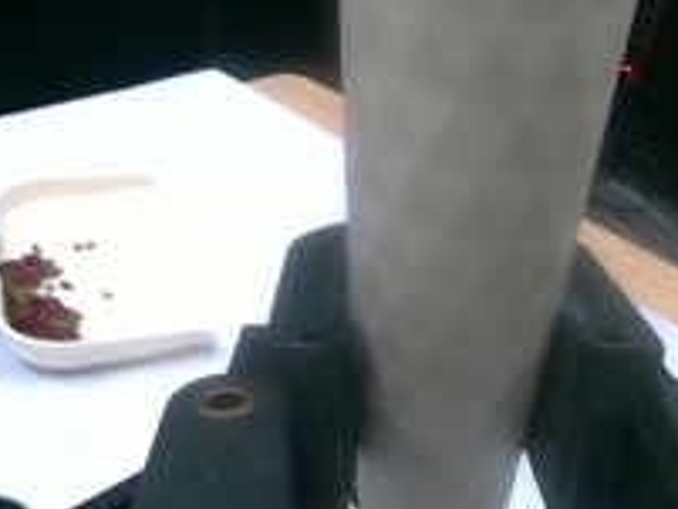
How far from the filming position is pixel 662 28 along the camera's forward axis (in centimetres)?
186.3

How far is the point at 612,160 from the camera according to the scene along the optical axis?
2073mm

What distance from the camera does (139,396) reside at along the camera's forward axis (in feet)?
1.181

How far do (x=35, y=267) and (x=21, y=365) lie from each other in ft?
0.239

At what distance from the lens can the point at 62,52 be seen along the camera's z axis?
4.279 ft

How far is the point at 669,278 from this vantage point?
52.1 centimetres

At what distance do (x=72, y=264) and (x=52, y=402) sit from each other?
109mm

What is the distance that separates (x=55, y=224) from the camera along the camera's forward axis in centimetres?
47.0

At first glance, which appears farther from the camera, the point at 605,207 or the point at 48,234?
the point at 605,207

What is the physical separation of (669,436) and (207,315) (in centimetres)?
35.8

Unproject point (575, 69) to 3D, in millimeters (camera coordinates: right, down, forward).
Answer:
(19, -15, 60)

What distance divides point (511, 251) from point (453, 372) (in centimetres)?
1.7

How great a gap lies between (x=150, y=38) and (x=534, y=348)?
1.448 metres

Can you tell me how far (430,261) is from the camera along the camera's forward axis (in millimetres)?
71

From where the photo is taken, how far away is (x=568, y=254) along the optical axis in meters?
0.075

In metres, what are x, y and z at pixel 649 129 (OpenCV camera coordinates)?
(0.854, -0.343, 1.976)

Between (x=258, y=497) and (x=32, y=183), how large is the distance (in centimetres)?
46.3

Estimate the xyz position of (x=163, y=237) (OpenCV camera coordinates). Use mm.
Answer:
(-110, -11, 469)

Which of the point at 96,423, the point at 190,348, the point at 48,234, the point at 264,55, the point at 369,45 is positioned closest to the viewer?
the point at 369,45

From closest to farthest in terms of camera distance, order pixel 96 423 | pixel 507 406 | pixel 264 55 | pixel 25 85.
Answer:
pixel 507 406
pixel 96 423
pixel 25 85
pixel 264 55

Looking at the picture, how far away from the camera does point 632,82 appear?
1978 mm

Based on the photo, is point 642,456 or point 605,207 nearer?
point 642,456
